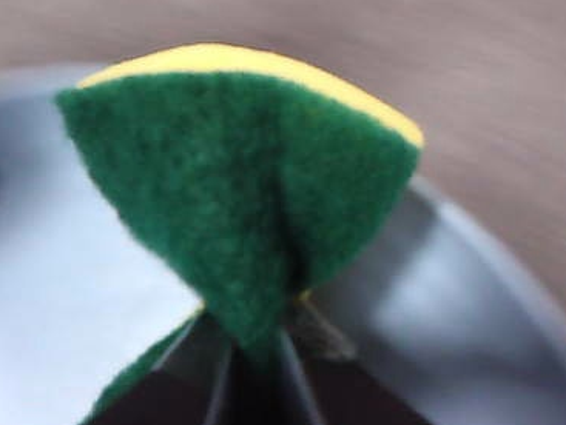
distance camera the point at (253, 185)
11.1 cm
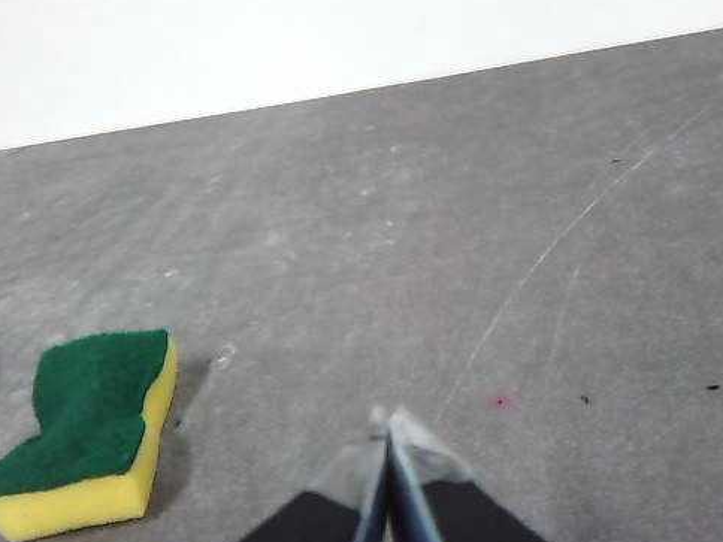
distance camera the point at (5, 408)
38.0 cm
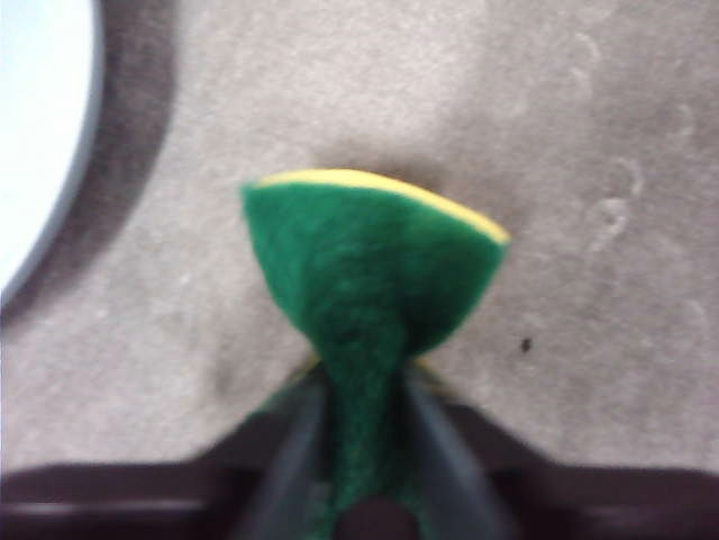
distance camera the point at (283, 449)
8.5 cm
